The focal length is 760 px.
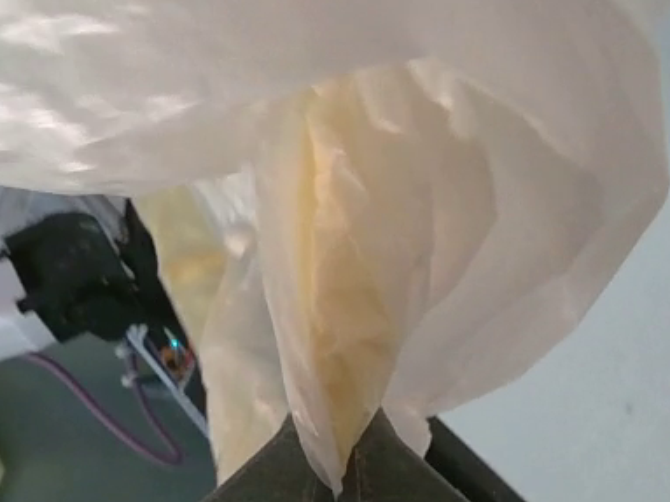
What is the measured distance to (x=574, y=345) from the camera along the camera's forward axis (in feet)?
1.43

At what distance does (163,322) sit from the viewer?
611mm

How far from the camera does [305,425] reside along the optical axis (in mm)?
103

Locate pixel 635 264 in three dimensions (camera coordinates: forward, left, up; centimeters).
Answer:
(41.6, -16.7, -0.8)

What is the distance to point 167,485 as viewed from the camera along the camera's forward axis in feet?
2.15

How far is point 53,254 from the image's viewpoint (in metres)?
0.54

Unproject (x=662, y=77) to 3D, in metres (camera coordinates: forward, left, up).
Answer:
(0.409, -0.177, 0.093)

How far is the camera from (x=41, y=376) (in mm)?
788

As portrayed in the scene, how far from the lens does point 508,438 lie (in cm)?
46.0

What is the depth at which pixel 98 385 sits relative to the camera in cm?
72.5

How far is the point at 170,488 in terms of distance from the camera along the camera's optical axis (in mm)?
652

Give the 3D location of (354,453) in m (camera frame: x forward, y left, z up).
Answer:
(0.097, -0.003, -0.027)
